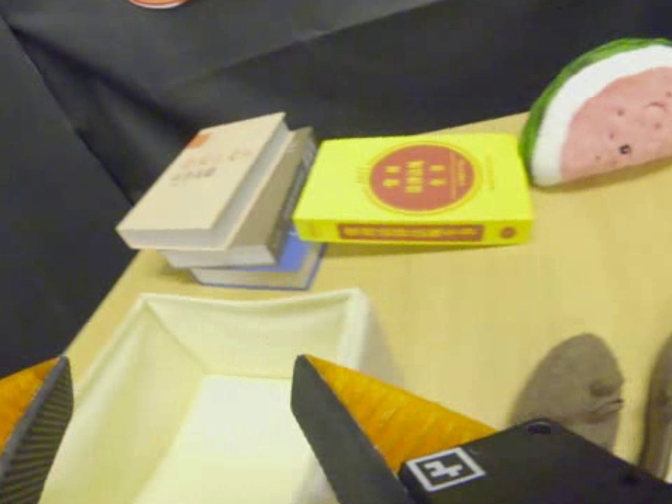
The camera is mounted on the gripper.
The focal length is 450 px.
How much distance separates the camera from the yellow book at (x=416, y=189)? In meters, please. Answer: 0.517
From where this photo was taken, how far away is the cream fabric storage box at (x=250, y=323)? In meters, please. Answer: 0.330
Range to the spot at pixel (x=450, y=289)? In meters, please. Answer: 0.474
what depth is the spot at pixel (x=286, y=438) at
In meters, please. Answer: 0.362
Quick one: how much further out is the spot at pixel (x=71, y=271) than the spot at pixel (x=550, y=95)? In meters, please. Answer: 0.424
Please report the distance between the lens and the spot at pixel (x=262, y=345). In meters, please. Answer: 0.358
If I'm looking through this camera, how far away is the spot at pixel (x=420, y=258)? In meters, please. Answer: 0.524
